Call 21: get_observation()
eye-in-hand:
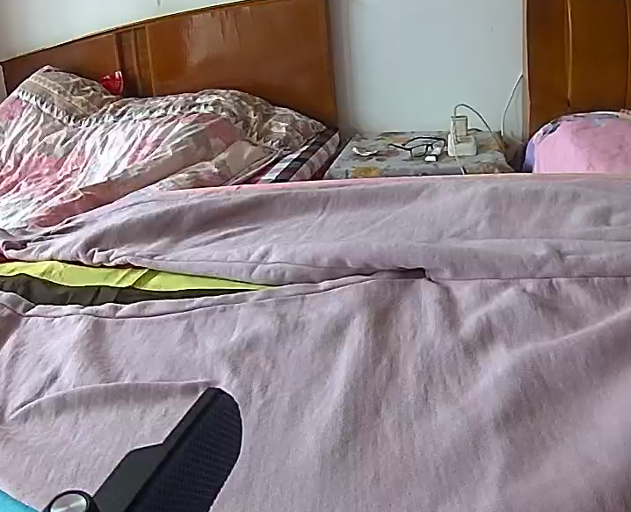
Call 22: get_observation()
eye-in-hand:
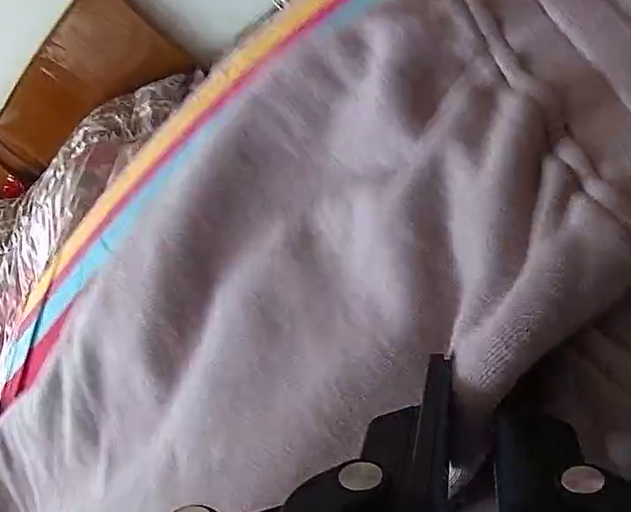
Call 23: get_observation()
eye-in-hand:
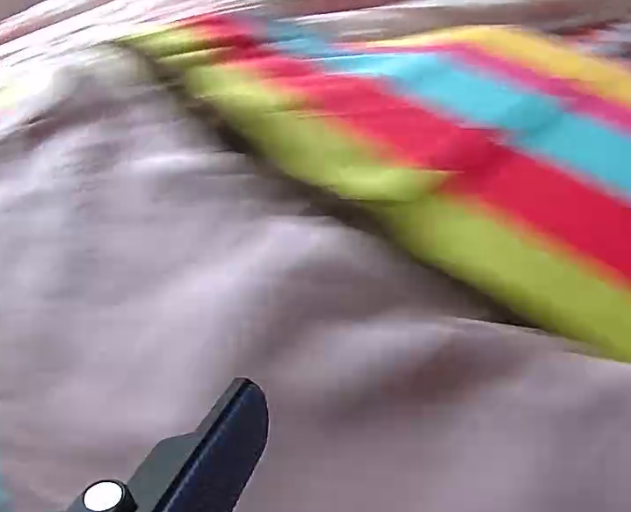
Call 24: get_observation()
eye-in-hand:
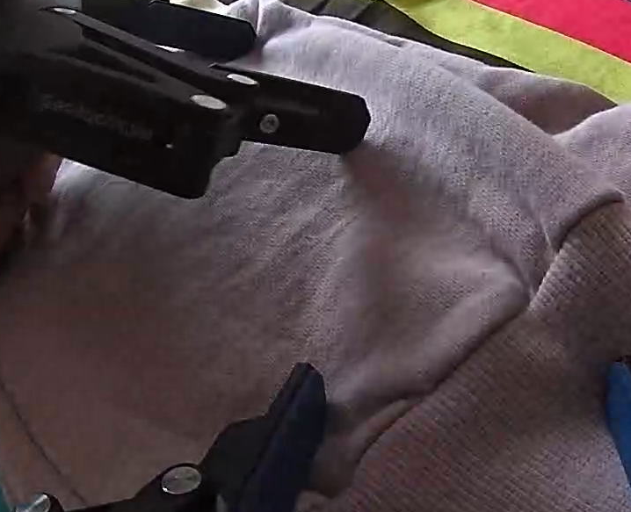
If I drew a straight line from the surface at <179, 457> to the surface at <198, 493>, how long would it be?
48mm
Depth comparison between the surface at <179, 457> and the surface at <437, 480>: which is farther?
the surface at <179, 457>
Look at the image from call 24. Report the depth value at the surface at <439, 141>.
139mm
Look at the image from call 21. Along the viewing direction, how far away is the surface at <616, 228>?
432mm
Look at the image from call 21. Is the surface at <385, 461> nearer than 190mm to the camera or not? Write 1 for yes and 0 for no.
0
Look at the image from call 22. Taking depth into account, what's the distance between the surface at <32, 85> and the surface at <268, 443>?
1820mm
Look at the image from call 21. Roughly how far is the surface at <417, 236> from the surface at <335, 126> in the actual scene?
1310mm
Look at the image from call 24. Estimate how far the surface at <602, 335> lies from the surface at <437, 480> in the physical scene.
44mm
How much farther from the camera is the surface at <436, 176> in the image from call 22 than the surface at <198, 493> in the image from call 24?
71mm
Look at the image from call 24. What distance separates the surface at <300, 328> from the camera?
131mm
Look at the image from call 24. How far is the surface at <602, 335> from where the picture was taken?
98mm
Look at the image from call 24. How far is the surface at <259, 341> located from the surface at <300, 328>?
11mm
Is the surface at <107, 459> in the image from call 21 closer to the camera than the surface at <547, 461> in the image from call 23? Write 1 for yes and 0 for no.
0
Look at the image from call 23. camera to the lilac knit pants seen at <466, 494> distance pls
169mm
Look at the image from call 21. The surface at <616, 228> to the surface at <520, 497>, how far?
313mm
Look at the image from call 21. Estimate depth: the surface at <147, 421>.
326mm
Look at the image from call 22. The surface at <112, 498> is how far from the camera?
226mm
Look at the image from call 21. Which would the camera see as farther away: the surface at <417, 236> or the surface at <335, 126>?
the surface at <335, 126>
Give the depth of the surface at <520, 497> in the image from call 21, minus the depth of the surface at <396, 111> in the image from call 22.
40mm
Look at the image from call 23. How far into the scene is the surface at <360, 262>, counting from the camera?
253mm
